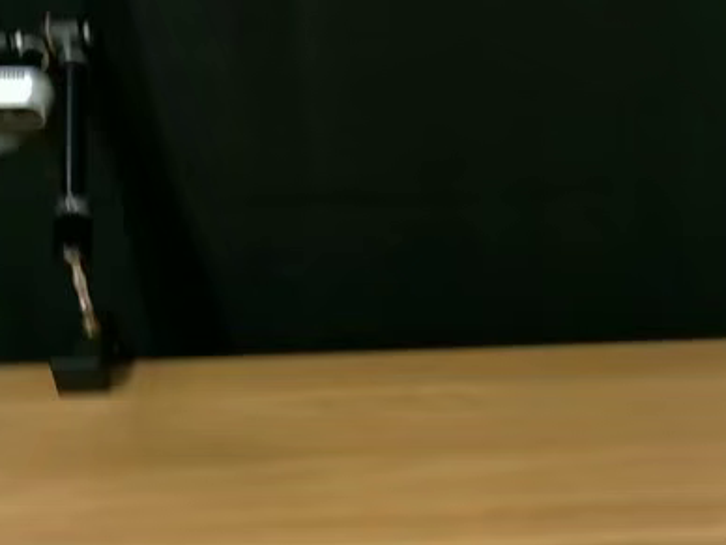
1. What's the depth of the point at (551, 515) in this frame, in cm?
49.3 cm
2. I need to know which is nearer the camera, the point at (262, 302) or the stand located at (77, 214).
the stand located at (77, 214)
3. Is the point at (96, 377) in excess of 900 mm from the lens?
nope
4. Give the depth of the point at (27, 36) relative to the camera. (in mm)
664 mm
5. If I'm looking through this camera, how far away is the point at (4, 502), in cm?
50.6 cm
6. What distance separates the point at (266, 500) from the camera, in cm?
50.8 cm
